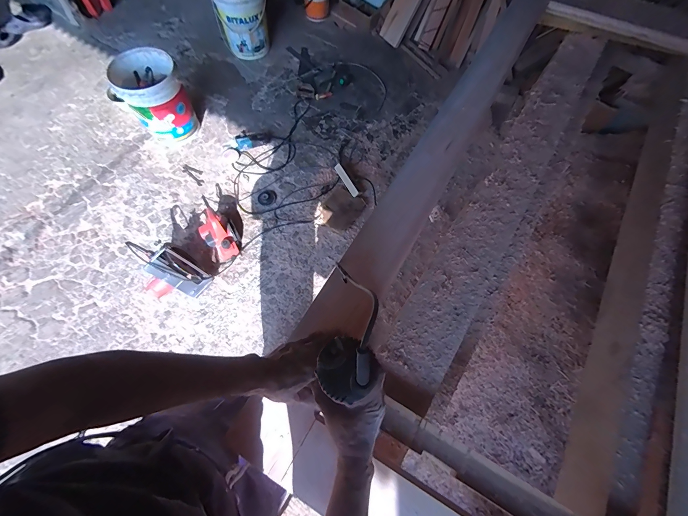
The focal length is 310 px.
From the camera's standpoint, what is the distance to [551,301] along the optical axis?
1.07 metres

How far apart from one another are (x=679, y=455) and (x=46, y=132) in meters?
2.73

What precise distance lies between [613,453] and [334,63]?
7.537ft

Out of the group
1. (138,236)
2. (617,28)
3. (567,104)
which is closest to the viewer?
(567,104)

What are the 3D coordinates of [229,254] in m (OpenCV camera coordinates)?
(-0.534, -0.015, 1.430)

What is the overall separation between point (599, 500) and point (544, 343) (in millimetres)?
594

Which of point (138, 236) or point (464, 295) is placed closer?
point (464, 295)

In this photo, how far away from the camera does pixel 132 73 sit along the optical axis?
5.027 ft

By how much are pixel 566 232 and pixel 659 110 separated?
1.980 ft

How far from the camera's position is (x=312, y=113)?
1898 millimetres

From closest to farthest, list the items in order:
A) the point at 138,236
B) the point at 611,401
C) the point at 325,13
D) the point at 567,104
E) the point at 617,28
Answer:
the point at 611,401
the point at 567,104
the point at 617,28
the point at 138,236
the point at 325,13

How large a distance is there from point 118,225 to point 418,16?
2.28m

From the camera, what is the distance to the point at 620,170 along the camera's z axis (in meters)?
1.34

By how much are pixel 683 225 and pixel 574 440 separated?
1.990ft

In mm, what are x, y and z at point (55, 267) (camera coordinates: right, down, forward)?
(-1308, 42, 1391)

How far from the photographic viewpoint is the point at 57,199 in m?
1.53

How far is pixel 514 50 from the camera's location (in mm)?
983

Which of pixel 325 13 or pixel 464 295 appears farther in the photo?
pixel 325 13

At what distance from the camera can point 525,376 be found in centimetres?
104.8

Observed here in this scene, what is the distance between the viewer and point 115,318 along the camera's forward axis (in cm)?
132.2

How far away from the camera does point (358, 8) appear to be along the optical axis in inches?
88.01

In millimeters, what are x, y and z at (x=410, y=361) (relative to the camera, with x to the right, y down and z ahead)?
(135, 210, 623)

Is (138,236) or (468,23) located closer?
(138,236)
